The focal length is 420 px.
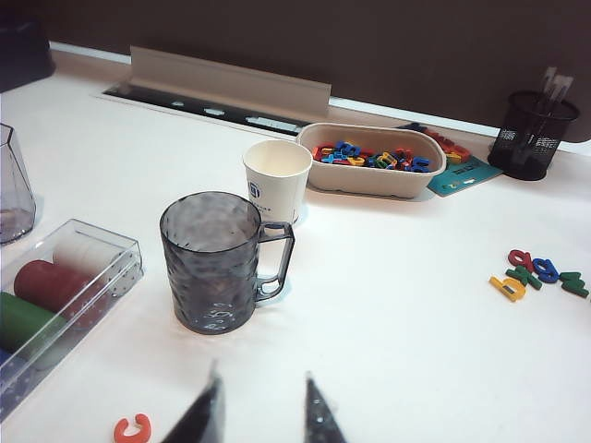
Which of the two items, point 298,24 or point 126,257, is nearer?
point 126,257

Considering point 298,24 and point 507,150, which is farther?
point 298,24

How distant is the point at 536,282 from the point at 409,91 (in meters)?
0.380

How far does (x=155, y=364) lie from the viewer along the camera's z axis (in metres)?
0.333

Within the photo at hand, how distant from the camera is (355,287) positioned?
0.414 meters

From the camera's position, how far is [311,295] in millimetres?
402

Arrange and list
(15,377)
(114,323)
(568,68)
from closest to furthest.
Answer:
(15,377) < (114,323) < (568,68)

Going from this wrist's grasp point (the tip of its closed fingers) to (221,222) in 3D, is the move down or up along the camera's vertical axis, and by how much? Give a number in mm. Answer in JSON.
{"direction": "up", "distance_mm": 35}

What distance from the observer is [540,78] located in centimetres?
61.8

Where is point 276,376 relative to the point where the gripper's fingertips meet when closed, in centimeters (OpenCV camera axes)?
(-1.0, 8.6, 23.8)

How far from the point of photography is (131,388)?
0.316 metres

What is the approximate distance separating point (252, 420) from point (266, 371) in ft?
0.130

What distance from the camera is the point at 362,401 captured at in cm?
32.4

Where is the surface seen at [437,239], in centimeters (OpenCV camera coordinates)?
(15.7, 2.2, 48.4)

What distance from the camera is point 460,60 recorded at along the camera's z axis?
0.636 metres

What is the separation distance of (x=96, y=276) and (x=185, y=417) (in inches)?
5.46

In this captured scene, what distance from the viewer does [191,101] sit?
72.0cm

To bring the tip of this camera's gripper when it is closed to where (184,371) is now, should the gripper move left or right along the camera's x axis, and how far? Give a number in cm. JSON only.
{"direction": "left", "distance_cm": 8.2}

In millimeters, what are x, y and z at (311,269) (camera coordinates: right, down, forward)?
(11, 51, 429)

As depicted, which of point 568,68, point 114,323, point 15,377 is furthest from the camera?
point 568,68

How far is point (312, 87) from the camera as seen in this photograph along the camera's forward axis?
697mm

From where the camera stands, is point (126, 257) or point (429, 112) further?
point (429, 112)

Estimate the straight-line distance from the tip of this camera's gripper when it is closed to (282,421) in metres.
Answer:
0.237

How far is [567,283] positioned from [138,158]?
1.740ft

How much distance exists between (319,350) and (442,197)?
0.296 m

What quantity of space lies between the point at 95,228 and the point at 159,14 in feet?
1.677

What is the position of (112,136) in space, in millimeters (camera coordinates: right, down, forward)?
(-270, -120, 604)
